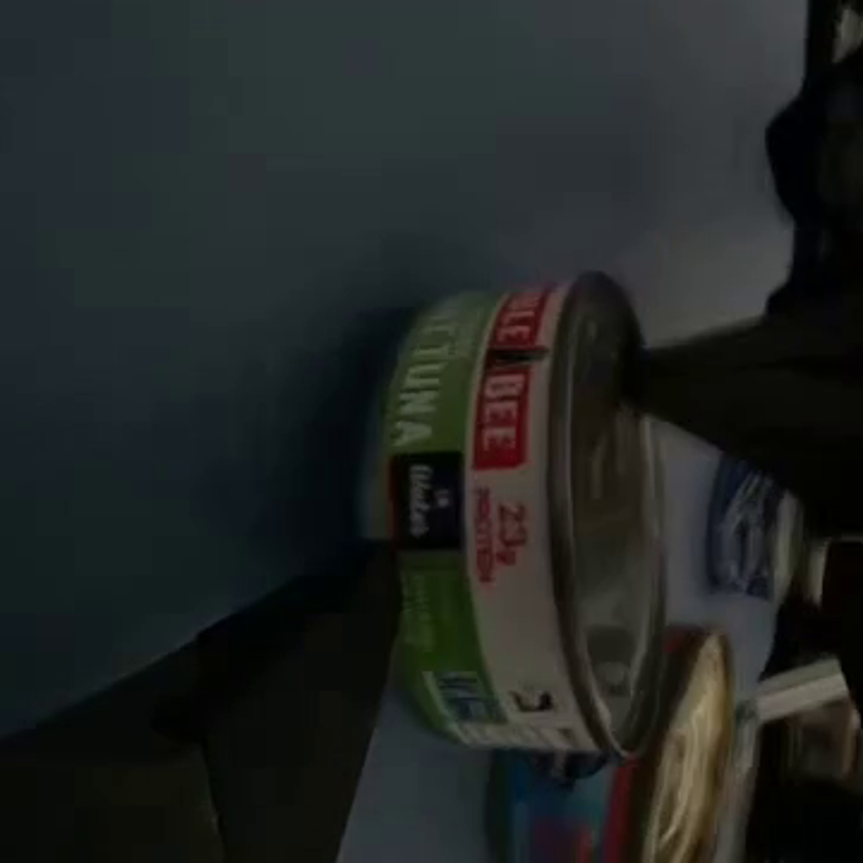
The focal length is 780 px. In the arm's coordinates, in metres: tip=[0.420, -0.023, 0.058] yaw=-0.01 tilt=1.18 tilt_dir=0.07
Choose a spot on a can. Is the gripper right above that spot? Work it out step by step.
Can: pixel (516, 442)
Where the gripper would land: (474, 550)
Error right in the image ≈ 0.008 m
Error up in the image ≈ 0.015 m
Image right, in the arm's axes = (cos(yaw), sin(yaw)) = (cos(-0.01), sin(-0.01)) = (1.000, -0.010)
Image up, in the arm's axes = (-sin(yaw), cos(yaw)) = (0.010, 1.000)
Move = error right × image right + error up × image up = 0.008 × (1.000, -0.010) + 0.015 × (0.010, 1.000) = (0.008, 0.015) m
New position = tip + move = (0.420, -0.023) + (0.008, 0.015) = (0.428, -0.008) m
Distance to move = √(0.008² + 0.015²) = 0.017 m
Lined up (within 0.02 m)? 0.017 < 0.02, so yes
